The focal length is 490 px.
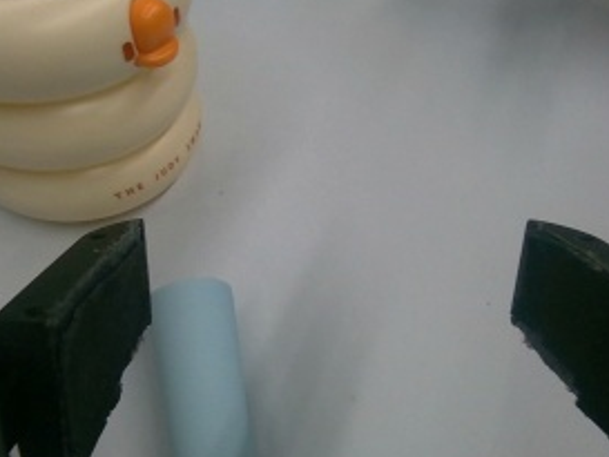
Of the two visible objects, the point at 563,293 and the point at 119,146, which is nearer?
the point at 563,293

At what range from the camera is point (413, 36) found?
0.31m

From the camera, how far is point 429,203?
0.23 m

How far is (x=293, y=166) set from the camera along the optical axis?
0.777 feet

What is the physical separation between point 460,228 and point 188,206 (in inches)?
4.97

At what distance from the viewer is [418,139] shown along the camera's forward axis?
25.8 cm

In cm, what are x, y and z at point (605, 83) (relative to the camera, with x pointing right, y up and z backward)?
(18.8, 9.1, -30.3)

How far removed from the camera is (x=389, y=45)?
30.0 cm

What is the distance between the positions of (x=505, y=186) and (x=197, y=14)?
207mm

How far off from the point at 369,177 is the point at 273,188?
48mm

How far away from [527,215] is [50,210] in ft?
0.71

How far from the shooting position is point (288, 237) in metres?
0.21

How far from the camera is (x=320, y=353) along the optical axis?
0.614ft

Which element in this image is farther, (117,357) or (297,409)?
(297,409)

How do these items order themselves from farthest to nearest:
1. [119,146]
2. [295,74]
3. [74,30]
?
1. [295,74]
2. [119,146]
3. [74,30]

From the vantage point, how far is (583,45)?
0.32 meters

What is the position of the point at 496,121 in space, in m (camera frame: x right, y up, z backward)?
(0.108, 0.060, -0.274)

